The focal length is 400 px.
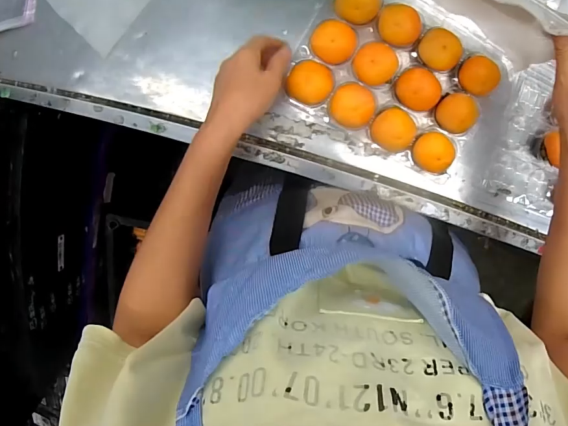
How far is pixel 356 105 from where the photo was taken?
414 mm

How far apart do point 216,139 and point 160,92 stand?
0.601 ft

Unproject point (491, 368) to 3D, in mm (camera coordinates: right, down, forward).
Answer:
(112, 85, 186)

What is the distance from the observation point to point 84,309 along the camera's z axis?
2.859ft

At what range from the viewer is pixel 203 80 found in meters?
0.465

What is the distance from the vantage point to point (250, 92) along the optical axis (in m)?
0.359

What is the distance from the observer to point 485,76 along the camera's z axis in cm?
39.0

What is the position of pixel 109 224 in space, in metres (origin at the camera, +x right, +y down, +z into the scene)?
(-0.381, 0.016, 0.808)

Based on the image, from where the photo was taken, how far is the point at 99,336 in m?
0.265

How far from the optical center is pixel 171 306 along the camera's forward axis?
0.327 meters

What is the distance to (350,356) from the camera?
0.642 feet

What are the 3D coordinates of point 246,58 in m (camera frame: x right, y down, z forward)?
(-0.041, -0.149, 0.367)

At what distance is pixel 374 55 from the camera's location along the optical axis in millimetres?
395
